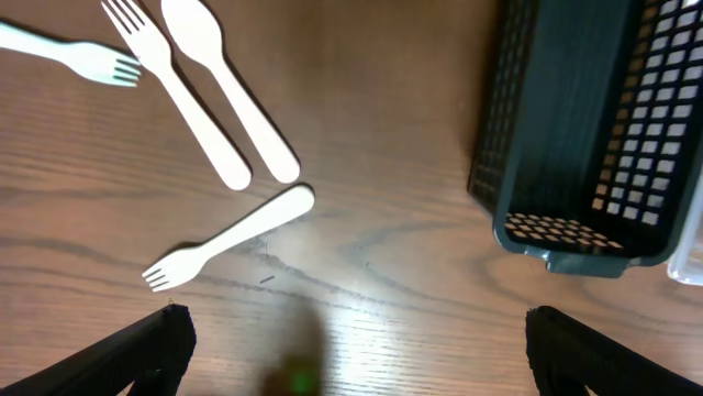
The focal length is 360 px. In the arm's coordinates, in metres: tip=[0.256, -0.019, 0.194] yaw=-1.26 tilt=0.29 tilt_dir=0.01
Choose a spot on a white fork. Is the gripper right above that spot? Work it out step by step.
White fork: at (177, 268)
Going straight down, the gripper lands at: (330, 195)
Error right in the picture ~ -0.128 m
Error up in the picture ~ -0.062 m
Picture right, in the arm's axes = (cos(yaw), sin(yaw)) = (cos(-1.26), sin(-1.26)) = (0.306, -0.952)
Picture up, in the arm's axes = (-sin(yaw), cos(yaw)) = (0.952, 0.306)
Move = error right * picture right + error up * picture up = -0.128 * (0.306, -0.952) + (-0.062) * (0.952, 0.306) = (-0.098, 0.103) m
Target = tip + move = (0.256, -0.019) + (-0.098, 0.103) = (0.158, 0.084) m
Distance to move = sqrt((-0.098)**2 + 0.103**2) = 0.142 m
Lined up (within 0.02 m)? 0.142 >= 0.02, so no
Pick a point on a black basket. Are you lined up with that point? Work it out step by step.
Black basket: at (587, 166)
Going straight down, the gripper lands at: (330, 195)
Error right in the picture ~ 0.219 m
Error up in the picture ~ 0.026 m
Picture right, in the arm's axes = (cos(yaw), sin(yaw)) = (cos(-1.26), sin(-1.26)) = (0.306, -0.952)
Picture up, in the arm's axes = (-sin(yaw), cos(yaw)) = (0.952, 0.306)
Move = error right * picture right + error up * picture up = 0.219 * (0.306, -0.952) + 0.026 * (0.952, 0.306) = (0.092, -0.201) m
Target = tip + move = (0.256, -0.019) + (0.092, -0.201) = (0.348, -0.220) m
Distance to move = sqrt(0.092**2 + (-0.201)**2) = 0.221 m
Lined up (within 0.02 m)? 0.221 >= 0.02, so no
